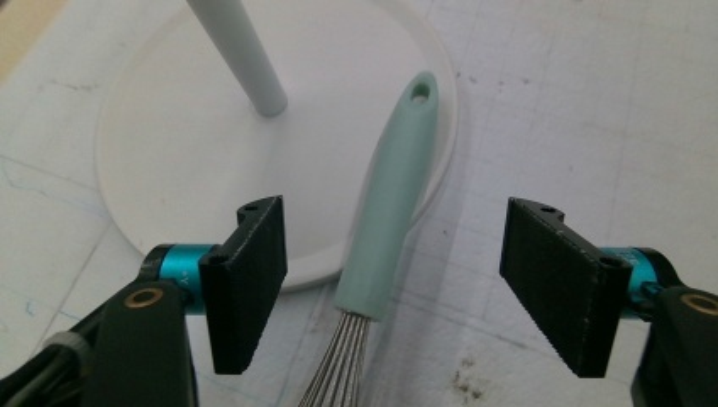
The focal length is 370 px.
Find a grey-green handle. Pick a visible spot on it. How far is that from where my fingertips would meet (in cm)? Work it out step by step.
Where the fingertips would meet: at (390, 228), depth ≈ 11.4 cm
Grey-green handle: at (405, 148), depth ≈ 17.2 cm
Ahead = object depth − fingertip depth = 17.2 − 11.4 = 5.8 cm
Right of the fingertips ≈ 1.2 cm
Down from the fingertips ≈ -3.3 cm
Straight-line distance = √(ahead² + right² + down²) = √(5.8² + 1.2² + (-3.3)²) = 6.8 cm
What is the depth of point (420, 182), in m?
0.174
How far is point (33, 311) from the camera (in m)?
0.192
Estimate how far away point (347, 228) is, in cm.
18.4
